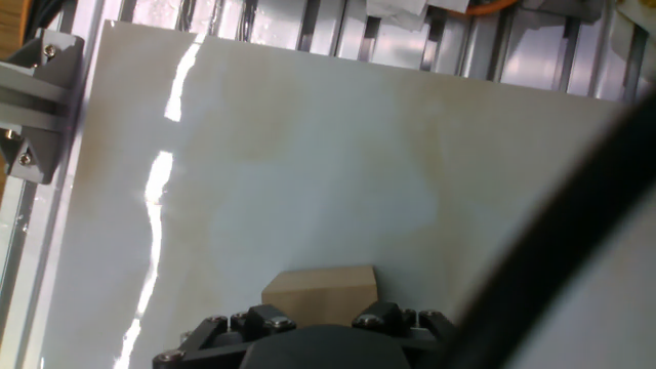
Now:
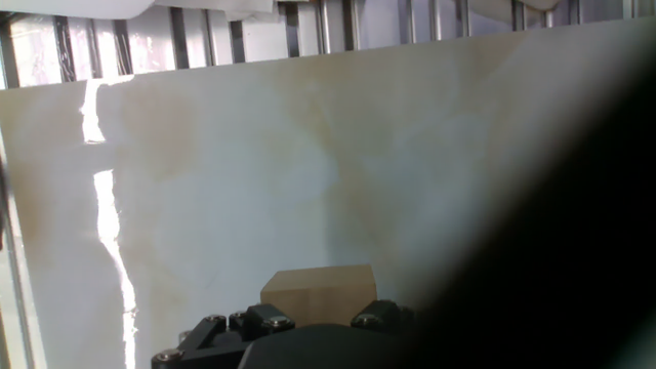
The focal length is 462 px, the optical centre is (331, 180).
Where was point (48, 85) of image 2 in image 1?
[159, 28]
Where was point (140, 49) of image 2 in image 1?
[265, 20]
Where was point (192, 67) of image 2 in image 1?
[313, 52]
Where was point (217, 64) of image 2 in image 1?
[341, 56]
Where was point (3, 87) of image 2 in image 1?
[115, 18]
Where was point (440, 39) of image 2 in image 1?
[598, 97]
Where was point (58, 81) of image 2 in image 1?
[171, 27]
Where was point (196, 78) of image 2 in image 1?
[316, 65]
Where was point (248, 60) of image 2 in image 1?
[374, 62]
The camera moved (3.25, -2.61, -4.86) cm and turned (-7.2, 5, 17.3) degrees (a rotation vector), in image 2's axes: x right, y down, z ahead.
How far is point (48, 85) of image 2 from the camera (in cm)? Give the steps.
Match in image 1: (159, 28)
Lens distortion: small
Corrected for the turn = (159, 28) rotated by (7.2, -5, -17.3) degrees = (52, 24)
Parallax in y = 24 - 85 = -61 px
Pixels from centre = 24 - 180 = -156 px
Depth = (focal length · move down - pixels from centre · move ahead) / parallax = (462 · (-2.61) - (-156) · (-4.86)) / (-61) = (-1205.82 - 758.16) / (-61) = -1963.98 / (-61) = 32.2 cm
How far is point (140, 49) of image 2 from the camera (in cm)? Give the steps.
Match in image 1: (265, 20)
Lens distortion: small
Corrected for the turn = (265, 20) rotated by (7.2, -5, -17.3) degrees = (162, -16)
Parallax in y = -16 - 49 = -65 px
Pixels from centre = -16 - 180 = -196 px
Depth = (focal length · move down - pixels from centre · move ahead) / parallax = (462 · (-2.61) - (-196) · (-4.86)) / (-65) = (-1205.82 - 952.56) / (-65) = -2158.38 / (-65) = 33.2 cm
